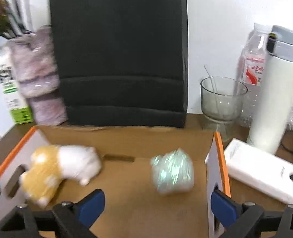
(1) I need to know: is the surface at 73,223 nearer the camera than the surface at 160,169 is? (yes/no)
Solution: yes
(2) What is the depth value of the surface at 161,77? Tell me briefly.
Solution: Somewhere near 13.0 inches.
(3) When you look at this photo, can you tell me which of the two, the surface at 184,22 or the surface at 91,47, is positioned farther away from the camera that took it? Answer in a sentence.
Solution: The more distant is the surface at 91,47.
(4) What depth would a depth sensor at the camera report for the surface at 182,118? Tell me briefly.
Solution: Somewhere near 14.1 inches.
(5) What distance is the surface at 130,16 from the camera at? Answer in a sentence.
Solution: It's roughly 11.5 inches from the lens.
(6) Length of the straight line joining the surface at 130,16 and the surface at 73,223? Tell me briefly.
Solution: 11.9 inches
(7) If you measured straight from the surface at 184,22 to the surface at 160,169 with a ruler, what would you get? Tell me briefly.
Solution: 8.7 inches
(8) Measure the straight-line distance from the surface at 91,47 to the surface at 161,77. Answer in a sentence.
Solution: It comes to 5.3 inches.
